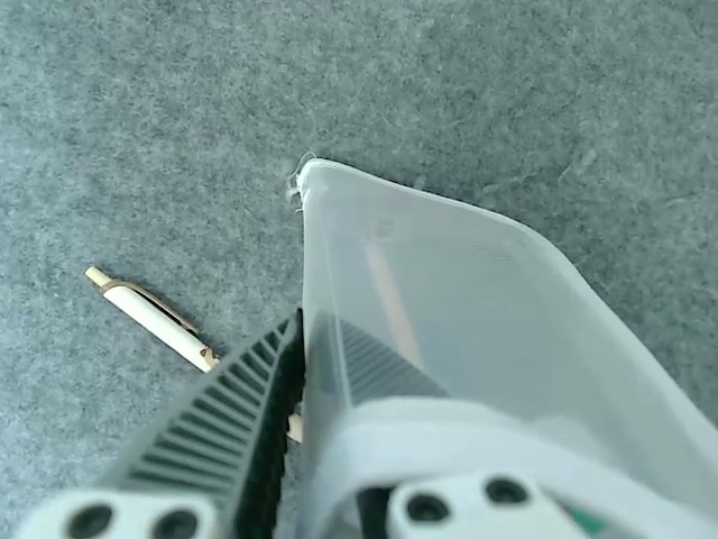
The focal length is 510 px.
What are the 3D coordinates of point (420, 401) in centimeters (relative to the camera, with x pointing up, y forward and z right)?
(-2.5, 9.7, 1.2)

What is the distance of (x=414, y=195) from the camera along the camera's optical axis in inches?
9.98

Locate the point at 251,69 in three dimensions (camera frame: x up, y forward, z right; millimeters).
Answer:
(99, 247, -52)

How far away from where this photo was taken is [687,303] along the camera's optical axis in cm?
26.9

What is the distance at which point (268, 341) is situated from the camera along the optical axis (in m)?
0.123

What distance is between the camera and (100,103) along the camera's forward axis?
242mm

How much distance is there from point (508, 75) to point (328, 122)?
94 millimetres

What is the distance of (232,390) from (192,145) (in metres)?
0.178

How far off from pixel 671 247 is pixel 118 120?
28.6cm

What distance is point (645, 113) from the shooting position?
0.851ft

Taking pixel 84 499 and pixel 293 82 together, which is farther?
pixel 293 82

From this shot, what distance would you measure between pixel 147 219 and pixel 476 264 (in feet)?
0.531

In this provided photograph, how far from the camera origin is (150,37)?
0.242 m

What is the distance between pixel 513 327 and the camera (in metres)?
0.234

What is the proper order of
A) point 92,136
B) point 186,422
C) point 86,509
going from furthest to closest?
point 92,136, point 186,422, point 86,509

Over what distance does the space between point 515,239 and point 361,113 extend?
101 mm

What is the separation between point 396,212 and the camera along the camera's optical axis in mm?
250

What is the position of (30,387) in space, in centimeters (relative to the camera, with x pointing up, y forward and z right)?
(-5.5, 24.5, -15.9)

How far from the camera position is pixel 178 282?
0.248 m

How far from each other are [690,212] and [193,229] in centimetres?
25.5

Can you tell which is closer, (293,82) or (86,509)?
(86,509)

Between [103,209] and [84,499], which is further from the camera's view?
[103,209]

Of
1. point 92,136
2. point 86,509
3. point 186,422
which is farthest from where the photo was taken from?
point 92,136
